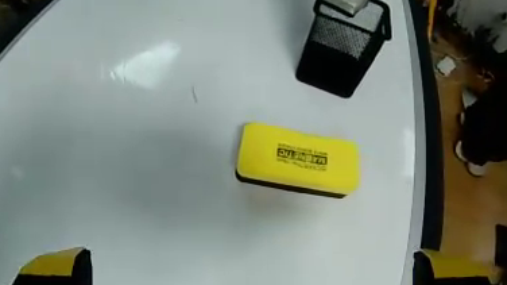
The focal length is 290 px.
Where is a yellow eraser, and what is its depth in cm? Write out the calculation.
Location: (279, 158)
Endpoints: (294, 190), (305, 134)
Size in the image = √((305 − 294)² + (190 − 134)²) = 57 px
Actual size ≈ 5.1 cm
Distance from the camera = focal length × actual size ÷ size in the image = 290 × 5.1 ÷ 57 = 25.9 cm
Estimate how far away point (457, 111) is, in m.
1.478
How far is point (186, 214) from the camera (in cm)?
23.1
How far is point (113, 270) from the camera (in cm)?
19.6
